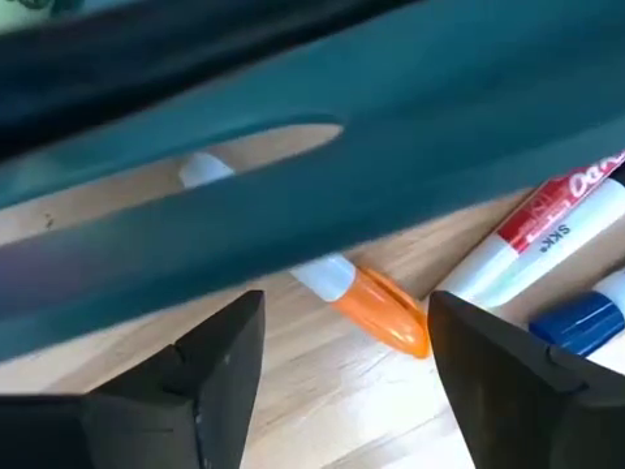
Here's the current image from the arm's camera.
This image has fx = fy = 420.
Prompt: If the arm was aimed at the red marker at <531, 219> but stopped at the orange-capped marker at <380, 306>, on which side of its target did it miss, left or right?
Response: Left

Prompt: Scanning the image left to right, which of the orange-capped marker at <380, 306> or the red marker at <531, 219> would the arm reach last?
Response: The red marker

